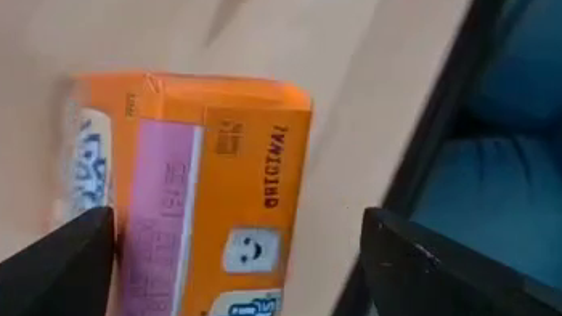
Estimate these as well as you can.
> How far is it from the surface at (450, 84) over to the surface at (521, 18) in centimetres?
5.1cm.
> How much farther off is the surface at (450, 84) than the surface at (188, 47) in centimetres?
6.9cm.
> depth from camera for the surface at (516, 164)
[centimetres]
59.8cm.
